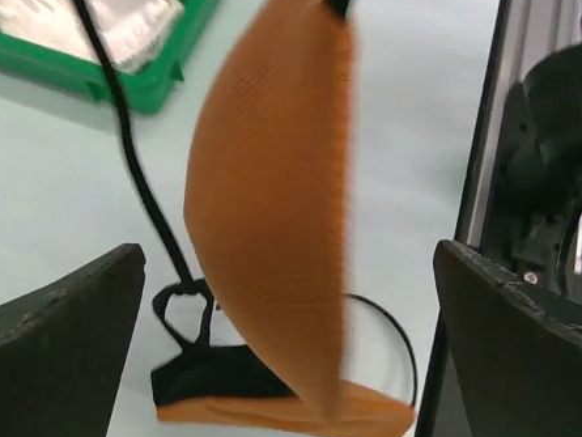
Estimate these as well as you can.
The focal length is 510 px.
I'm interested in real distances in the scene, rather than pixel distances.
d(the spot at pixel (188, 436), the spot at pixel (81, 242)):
16.1cm
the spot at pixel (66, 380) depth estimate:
10.2cm
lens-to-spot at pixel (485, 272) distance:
11.7cm
